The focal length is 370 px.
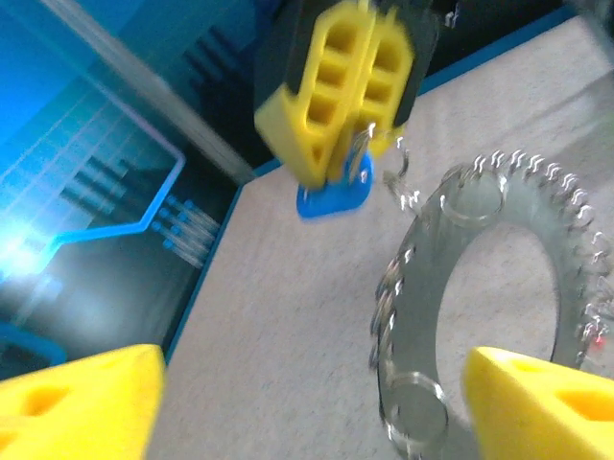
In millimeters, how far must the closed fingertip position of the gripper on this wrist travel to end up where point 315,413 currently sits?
352

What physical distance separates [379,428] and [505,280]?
186 mm

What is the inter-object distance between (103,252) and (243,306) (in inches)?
10.98

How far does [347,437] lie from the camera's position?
363 mm

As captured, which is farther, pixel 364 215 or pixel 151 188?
pixel 151 188

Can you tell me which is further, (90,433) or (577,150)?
(577,150)

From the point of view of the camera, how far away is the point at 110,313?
64.6cm

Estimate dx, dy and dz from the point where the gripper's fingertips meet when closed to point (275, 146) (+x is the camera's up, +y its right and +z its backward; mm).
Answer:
(66, -13, -51)

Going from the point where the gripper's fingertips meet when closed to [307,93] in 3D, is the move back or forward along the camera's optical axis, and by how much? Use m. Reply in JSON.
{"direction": "forward", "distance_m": 0.030}

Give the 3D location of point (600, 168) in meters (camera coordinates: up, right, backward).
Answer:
(0.061, 0.290, -0.365)

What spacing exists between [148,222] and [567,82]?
727mm

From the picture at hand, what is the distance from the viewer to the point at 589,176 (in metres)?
0.37

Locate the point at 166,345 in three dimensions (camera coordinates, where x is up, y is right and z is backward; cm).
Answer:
(-22.0, -26.7, -70.6)

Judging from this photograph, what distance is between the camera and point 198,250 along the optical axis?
822mm

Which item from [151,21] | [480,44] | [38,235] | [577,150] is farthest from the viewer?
[151,21]

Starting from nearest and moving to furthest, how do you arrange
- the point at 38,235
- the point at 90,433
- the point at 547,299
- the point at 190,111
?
the point at 90,433, the point at 547,299, the point at 38,235, the point at 190,111

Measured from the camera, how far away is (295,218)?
0.68m

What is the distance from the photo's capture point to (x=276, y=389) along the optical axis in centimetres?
45.9

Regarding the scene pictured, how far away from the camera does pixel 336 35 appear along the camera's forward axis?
0.406 feet

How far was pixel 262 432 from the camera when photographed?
1.422 feet

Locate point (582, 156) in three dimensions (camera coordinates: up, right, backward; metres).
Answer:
(0.076, 0.287, -0.385)

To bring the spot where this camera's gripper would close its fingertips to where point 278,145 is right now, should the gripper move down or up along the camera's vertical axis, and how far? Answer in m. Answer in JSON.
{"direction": "up", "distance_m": 0.066}

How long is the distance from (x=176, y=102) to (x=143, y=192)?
23.1cm

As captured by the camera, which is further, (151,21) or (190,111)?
(190,111)

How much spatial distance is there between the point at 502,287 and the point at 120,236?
2.094 ft

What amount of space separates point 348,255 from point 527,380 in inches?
17.90

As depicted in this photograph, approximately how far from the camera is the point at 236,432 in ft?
1.50
